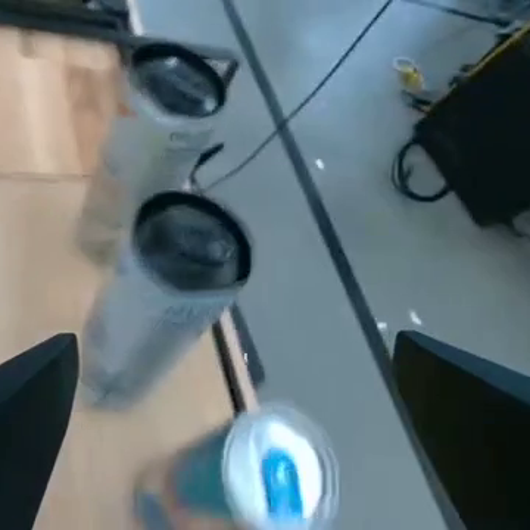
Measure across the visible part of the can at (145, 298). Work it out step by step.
Physical size: about 4.8 cm
Edges: (109, 281), (207, 328)
Apparent size = sqrt((207 - 109)^2 + (328 - 281)^2) = 109 px
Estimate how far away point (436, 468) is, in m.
0.092
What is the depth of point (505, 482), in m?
0.075
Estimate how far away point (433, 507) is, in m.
1.357
